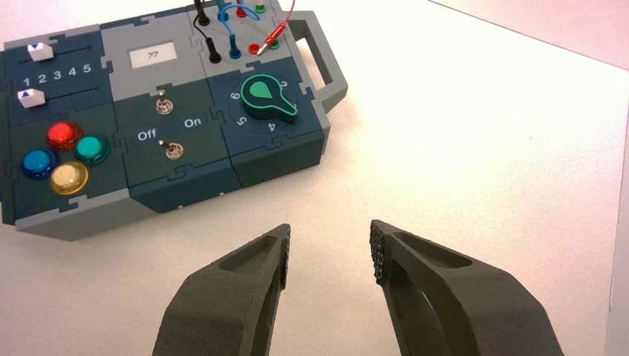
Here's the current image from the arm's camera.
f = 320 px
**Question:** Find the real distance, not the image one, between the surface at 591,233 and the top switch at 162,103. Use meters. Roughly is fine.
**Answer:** Roughly 0.50 meters

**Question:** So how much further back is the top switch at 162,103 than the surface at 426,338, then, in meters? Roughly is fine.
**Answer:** Roughly 0.23 meters

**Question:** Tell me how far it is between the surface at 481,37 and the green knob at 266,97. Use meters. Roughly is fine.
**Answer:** Roughly 0.34 meters

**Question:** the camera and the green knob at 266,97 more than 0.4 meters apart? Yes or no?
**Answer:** No

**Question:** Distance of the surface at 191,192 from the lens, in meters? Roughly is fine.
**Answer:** Roughly 0.33 meters

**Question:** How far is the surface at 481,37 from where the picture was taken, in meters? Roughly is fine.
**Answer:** Roughly 0.45 meters

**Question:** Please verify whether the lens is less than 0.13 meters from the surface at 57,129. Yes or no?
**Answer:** No

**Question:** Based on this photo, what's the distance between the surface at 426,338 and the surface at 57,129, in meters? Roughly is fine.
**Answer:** Roughly 0.36 meters

